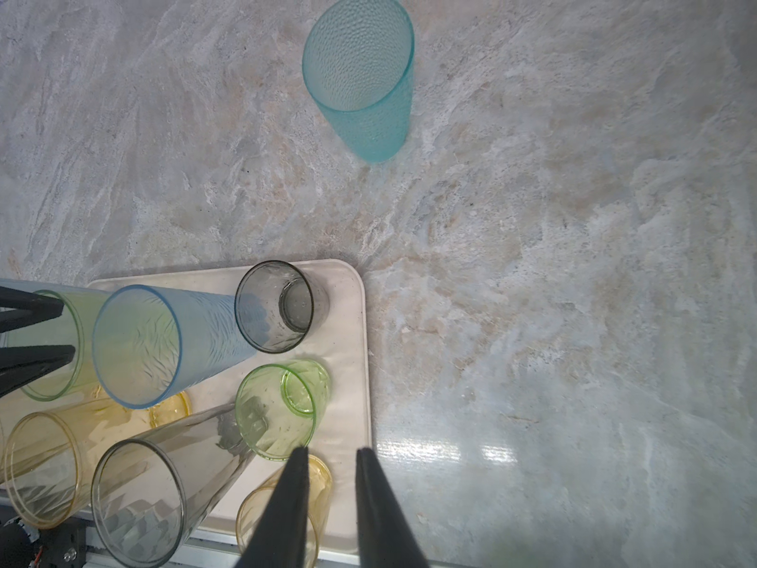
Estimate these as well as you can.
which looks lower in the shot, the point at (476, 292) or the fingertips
the fingertips
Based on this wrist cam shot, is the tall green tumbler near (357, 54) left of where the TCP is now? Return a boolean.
false
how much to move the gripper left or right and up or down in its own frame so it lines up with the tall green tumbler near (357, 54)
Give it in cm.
1.3 cm right, 12.3 cm up
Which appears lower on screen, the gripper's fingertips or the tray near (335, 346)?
the gripper's fingertips
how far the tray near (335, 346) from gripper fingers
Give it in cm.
approximately 23.9 cm
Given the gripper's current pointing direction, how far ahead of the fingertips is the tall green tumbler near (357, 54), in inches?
approximately 8.1 in
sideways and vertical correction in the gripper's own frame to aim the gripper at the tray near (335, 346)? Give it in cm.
0.4 cm left, 11.5 cm down
